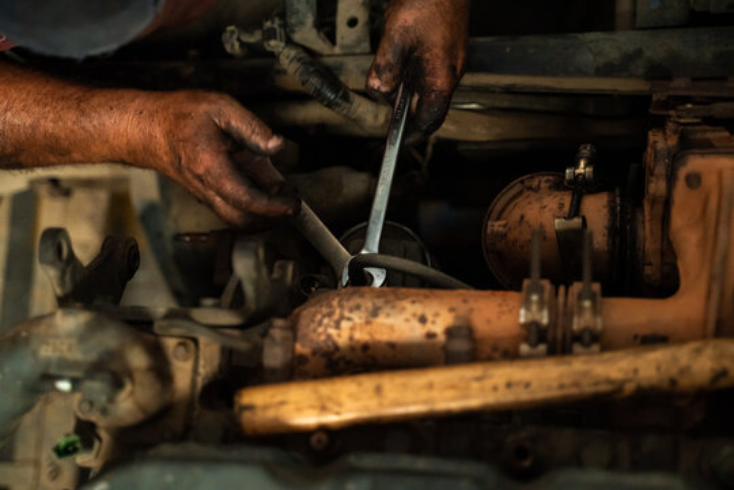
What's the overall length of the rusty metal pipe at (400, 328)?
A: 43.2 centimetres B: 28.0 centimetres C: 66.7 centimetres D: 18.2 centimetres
D: 18.2 centimetres
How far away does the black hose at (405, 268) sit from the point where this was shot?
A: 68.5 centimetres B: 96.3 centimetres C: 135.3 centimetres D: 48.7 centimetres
B: 96.3 centimetres
